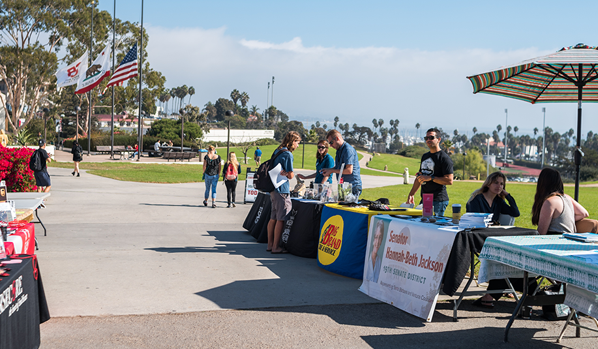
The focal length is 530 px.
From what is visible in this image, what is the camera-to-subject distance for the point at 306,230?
8423 mm

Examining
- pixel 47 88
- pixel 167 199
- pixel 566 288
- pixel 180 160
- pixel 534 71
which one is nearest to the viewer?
pixel 566 288

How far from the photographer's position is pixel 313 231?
836 centimetres

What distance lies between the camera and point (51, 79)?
5170cm

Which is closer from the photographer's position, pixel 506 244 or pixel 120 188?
pixel 506 244

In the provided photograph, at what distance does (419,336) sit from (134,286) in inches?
136

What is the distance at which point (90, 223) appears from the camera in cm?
1127

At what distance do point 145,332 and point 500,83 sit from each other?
21.2ft

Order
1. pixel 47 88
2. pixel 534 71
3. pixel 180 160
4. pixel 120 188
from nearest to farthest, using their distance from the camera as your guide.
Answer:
pixel 534 71, pixel 120 188, pixel 180 160, pixel 47 88

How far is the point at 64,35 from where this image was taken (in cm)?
5058

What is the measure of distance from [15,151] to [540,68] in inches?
506

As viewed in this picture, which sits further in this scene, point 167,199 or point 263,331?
point 167,199

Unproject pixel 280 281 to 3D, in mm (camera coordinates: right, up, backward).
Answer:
(-243, -1410, -6892)

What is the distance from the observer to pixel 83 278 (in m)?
6.63

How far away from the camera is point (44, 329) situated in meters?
4.74

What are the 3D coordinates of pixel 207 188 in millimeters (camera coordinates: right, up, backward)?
(-2770, -436, -15693)

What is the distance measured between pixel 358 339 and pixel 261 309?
1232mm

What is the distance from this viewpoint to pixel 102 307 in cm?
549

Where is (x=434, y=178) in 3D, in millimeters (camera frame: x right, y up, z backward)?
(1933, -61, -7665)

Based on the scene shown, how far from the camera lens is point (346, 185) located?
26.0 ft

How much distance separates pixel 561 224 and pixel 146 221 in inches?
347

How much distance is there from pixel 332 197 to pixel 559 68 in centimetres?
369

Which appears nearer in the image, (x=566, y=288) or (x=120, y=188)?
(x=566, y=288)
